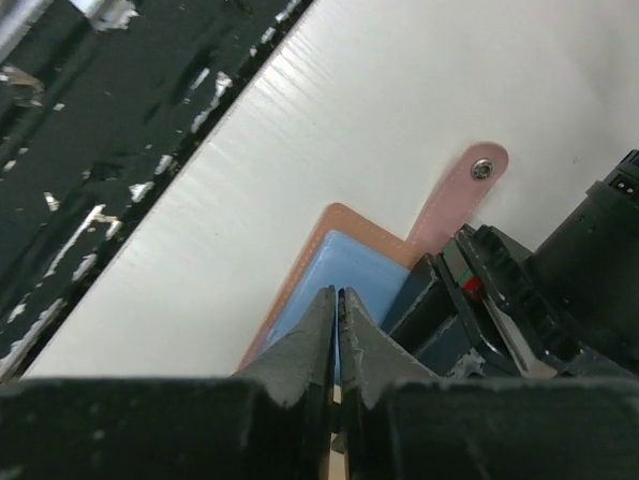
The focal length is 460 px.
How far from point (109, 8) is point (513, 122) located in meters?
0.171

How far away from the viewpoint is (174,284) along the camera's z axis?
0.590 feet

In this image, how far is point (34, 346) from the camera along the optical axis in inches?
6.67

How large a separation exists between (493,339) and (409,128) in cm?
9.9

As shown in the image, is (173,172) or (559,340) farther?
(173,172)

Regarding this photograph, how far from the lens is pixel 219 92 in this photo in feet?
0.570

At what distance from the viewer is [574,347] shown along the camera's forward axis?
0.127 m

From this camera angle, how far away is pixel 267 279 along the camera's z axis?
0.624 feet

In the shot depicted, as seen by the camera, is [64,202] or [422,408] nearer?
[422,408]

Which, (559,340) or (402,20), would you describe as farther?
(402,20)

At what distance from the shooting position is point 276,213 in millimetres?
187

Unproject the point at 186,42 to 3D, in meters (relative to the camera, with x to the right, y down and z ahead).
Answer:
(-0.047, -0.070, 0.167)

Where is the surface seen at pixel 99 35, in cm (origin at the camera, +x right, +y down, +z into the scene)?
(-7.4, -6.8, 15.9)

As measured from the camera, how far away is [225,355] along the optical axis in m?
0.190

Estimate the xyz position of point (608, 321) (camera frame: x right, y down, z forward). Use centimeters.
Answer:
(9.2, 2.6, 14.3)

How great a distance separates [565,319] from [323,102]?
0.389 feet

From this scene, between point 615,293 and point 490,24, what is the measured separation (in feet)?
0.423

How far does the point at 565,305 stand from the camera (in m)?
0.148

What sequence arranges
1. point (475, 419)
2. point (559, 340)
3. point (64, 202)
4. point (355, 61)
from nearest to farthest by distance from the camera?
point (475, 419), point (559, 340), point (64, 202), point (355, 61)

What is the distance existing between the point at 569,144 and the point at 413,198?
3.55 inches

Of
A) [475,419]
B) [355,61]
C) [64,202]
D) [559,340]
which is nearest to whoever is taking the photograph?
[475,419]

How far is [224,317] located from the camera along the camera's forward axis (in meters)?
0.187
